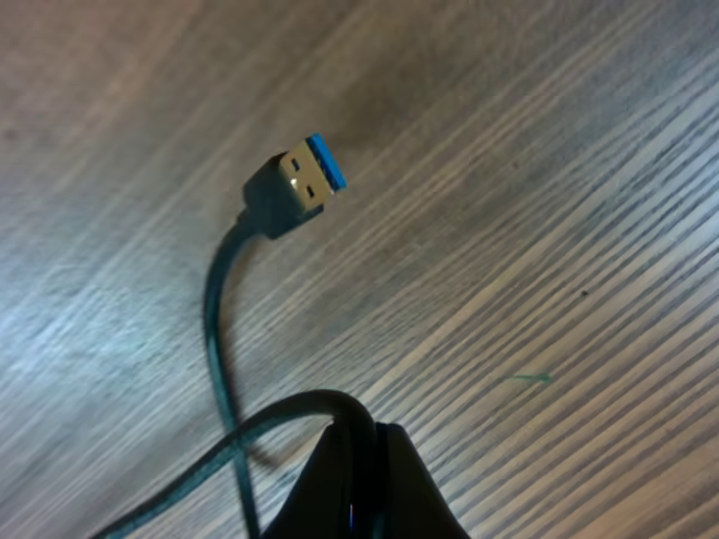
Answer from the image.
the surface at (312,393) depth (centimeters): 18
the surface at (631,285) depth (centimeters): 16
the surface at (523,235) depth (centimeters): 16
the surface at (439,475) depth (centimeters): 19
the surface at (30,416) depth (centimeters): 18
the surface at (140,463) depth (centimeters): 19
